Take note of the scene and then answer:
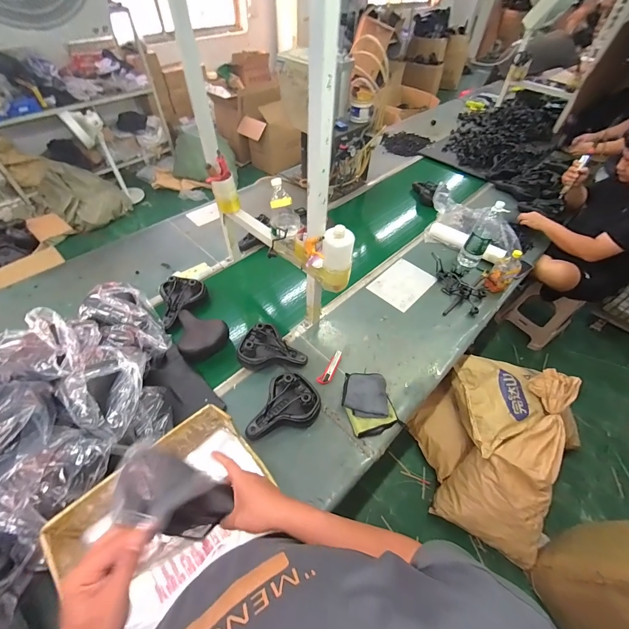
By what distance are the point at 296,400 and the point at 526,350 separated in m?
1.952

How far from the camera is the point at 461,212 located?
5.675 feet

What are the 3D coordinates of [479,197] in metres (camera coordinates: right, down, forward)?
(1.055, -0.749, 1.921)

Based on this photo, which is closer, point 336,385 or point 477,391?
point 336,385

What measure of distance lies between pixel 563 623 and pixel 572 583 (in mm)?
153

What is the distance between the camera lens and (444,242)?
1598mm

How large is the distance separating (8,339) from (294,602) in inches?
50.75

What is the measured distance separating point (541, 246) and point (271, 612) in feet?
6.472

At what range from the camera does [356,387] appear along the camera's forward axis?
1.052 m

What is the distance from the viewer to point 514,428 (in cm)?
133.1

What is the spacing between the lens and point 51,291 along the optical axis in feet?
4.348

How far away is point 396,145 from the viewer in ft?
7.328

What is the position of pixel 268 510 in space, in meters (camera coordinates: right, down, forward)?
(-0.075, 0.319, 0.486)

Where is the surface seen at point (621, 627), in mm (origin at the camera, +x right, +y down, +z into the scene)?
(953, 970, 921)

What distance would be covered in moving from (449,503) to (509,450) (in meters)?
0.364

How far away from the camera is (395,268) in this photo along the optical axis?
1467mm

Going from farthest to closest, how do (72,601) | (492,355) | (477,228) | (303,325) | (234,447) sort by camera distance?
(492,355) → (477,228) → (303,325) → (234,447) → (72,601)

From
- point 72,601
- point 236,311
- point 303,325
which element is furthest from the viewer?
point 236,311

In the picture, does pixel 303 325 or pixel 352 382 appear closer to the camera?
pixel 352 382

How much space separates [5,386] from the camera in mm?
795

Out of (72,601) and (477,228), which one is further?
(477,228)

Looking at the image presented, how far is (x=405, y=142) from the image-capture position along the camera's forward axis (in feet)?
7.556

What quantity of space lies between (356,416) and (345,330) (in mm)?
363
